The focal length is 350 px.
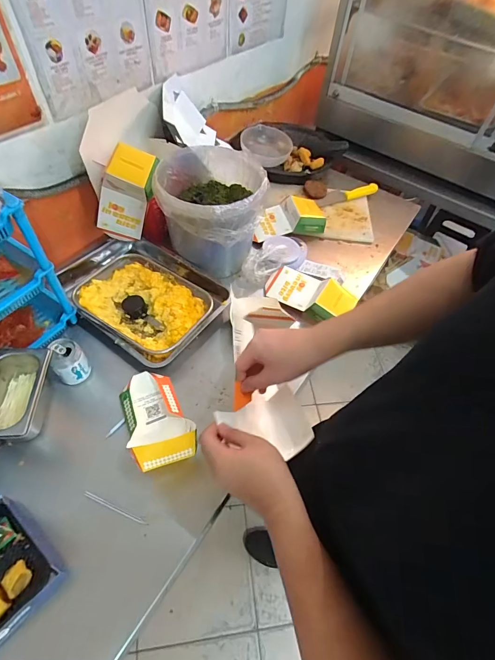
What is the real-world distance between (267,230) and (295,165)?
32.7 centimetres

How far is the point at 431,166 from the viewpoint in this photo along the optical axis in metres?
1.24

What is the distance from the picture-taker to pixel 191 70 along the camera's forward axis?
102.3 centimetres

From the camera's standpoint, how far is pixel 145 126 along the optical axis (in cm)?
96.4

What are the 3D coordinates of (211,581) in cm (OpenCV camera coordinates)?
(-13.0, 91.3, 121.7)

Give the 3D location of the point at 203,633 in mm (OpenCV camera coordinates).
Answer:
(-147, 1028, 1125)

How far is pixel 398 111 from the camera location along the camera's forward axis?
121.4cm

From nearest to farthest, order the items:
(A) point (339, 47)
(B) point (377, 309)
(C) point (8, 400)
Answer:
(B) point (377, 309)
(C) point (8, 400)
(A) point (339, 47)

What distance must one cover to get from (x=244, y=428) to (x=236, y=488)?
0.16 meters

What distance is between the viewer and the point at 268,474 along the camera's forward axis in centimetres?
40.5

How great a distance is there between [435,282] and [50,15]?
34.21 inches

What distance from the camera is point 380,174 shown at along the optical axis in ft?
4.23

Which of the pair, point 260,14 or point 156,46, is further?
point 260,14

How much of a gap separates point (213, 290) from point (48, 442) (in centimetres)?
49.7

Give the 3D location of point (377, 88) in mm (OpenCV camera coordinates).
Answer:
(495, -913, 1364)

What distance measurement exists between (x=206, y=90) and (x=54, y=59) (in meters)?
0.49

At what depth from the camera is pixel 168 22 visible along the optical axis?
906 mm

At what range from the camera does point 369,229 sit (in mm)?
1098

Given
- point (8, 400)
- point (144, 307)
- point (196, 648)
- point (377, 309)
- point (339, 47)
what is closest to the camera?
point (377, 309)

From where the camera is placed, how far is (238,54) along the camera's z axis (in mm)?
1144

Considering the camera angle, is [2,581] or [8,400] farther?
[8,400]

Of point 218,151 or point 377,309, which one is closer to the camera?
point 377,309

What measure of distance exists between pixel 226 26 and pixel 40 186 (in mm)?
721
